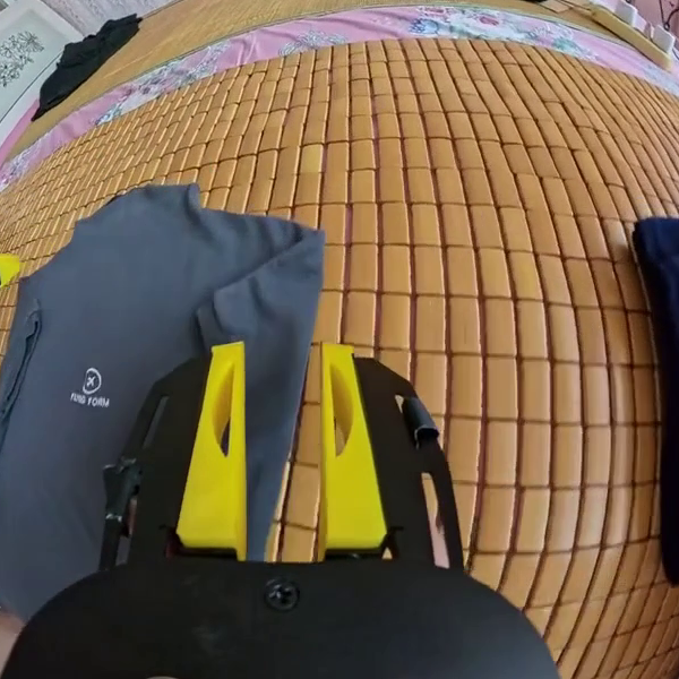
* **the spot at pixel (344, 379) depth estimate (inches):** 4
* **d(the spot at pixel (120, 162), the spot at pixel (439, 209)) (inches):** 17
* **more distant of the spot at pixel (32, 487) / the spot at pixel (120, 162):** spot at pixel (120, 162)
